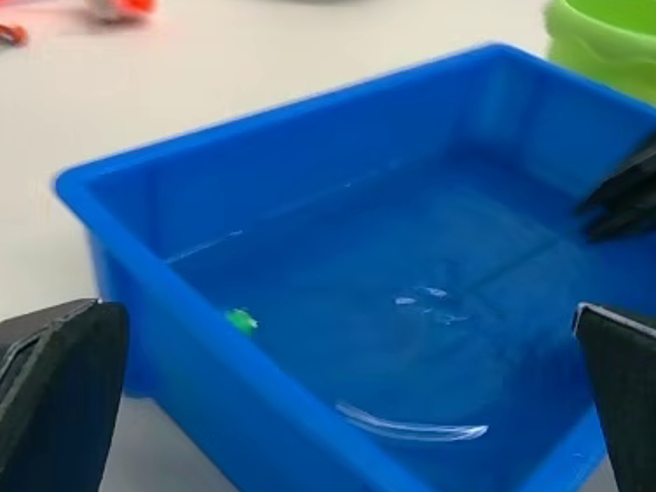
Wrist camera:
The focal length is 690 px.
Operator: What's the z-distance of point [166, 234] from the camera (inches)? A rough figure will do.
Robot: About 11 inches from the camera.
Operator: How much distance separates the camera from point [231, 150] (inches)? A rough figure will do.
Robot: I'd estimate 11 inches.
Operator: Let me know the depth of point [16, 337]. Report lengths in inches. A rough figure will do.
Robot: Estimated at 3 inches.
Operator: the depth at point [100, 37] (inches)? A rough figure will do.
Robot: It's 21 inches away.
